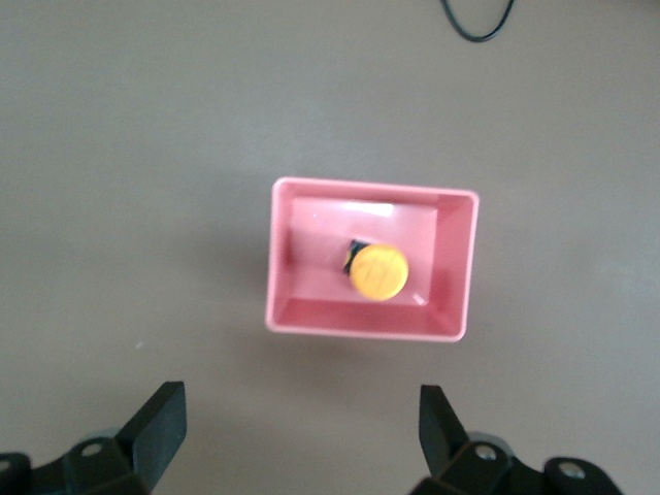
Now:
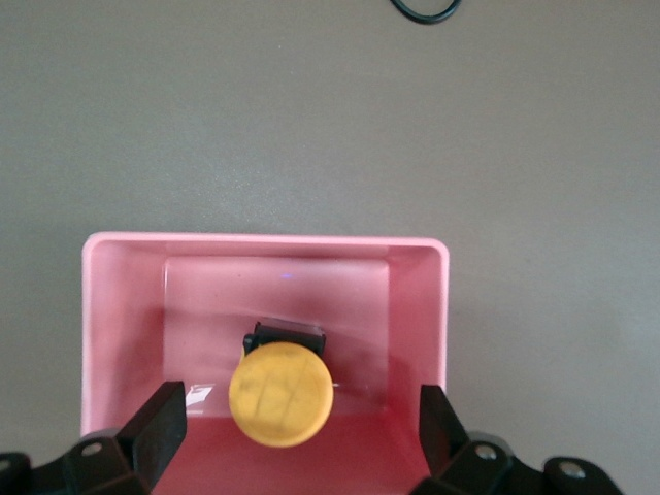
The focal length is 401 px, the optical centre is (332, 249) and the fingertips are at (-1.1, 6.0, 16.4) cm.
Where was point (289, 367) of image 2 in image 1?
[386, 255]
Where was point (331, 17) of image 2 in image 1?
[411, 35]
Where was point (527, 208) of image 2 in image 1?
[536, 176]
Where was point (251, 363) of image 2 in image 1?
[363, 254]
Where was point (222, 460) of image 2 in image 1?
[332, 317]
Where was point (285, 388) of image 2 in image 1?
[383, 267]
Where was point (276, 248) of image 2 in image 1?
[369, 192]
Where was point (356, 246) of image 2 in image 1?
[418, 194]
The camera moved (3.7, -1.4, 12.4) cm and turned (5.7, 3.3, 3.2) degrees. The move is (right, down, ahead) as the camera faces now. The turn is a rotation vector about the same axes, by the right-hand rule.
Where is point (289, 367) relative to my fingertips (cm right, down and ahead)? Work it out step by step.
Match in image 1: (386, 255)
Lens distortion: small
Without the rotation = (386, 255) rotated by (-5.7, -3.3, -3.2) degrees = (364, 293)
Disparity in x = 364 - 289 = 75 px
Pixels from centre = 364 - 332 = 32 px
Depth = (focal length × move right - pixels from centre × move ahead) / disparity = (401 × 3.7 - 32 × 12.4) / 75 = (1483.7 - 396.8) / 75 = 1086.9 / 75 = 14.5 cm
Right of the camera = (x - centre x) × depth / focal length = (289 - 332) × 14.5 / 401 = -1.6 cm
Down from the camera = (y - centre y) × depth / focal length = (367 - 249) × 14.5 / 401 = 4.3 cm
From the fingertips = (right, down, depth) - fingertips = (-1.6, 4.3, 14.5) - (-1.1, 6.0, 16.4) = (-0.5, -1.7, -1.9) cm
Between the fingers? no
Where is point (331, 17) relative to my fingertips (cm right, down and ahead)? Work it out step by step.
Match in image 1: (411, 35)
Lens distortion: small
Without the rotation = (411, 35) rotated by (-5.7, -3.3, -3.2) degrees = (374, 82)
Disparity in y = 82 - 17 = 65 px
Pixels from centre = 82 - 249 = -167 px
Depth = (focal length × move down - pixels from centre × move ahead) / disparity = (401 × (-1.4) - (-167) × 12.4) / 65 = (-561.4 - (-2070.8)) / 65 = 1509.4 / 65 = 23.2 cm
Right of the camera ≈ -0.1 cm
Down from the camera ≈ -13.6 cm
From the fingertips = (right, down, depth) - fingertips = (-0.1, -13.6, 23.2) - (-1.1, 6.0, 16.4) = (1.0, -19.6, 6.8) cm
Between the fingers? no
